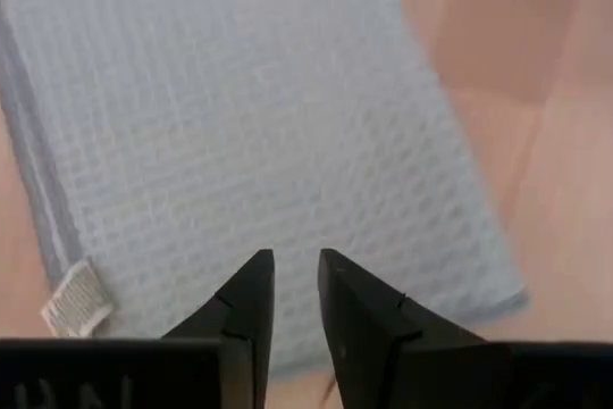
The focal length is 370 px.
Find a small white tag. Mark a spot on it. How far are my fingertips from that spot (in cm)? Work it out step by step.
Where the fingertips would meet: at (292, 273), depth ≈ 11.0 cm
Small white tag: at (80, 306), depth ≈ 15.8 cm
Ahead = object depth - fingertip depth = 15.8 - 11.0 = 4.8 cm
Right of the fingertips ≈ -8.7 cm
Down from the fingertips ≈ 2.3 cm
Distance = sqrt(ahead^2 + right^2 + down^2) = sqrt(4.8^2 + (-8.7)^2 + 2.3^2) = 10.2 cm
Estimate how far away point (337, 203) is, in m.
0.15
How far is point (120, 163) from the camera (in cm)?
16.4
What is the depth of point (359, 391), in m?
0.07
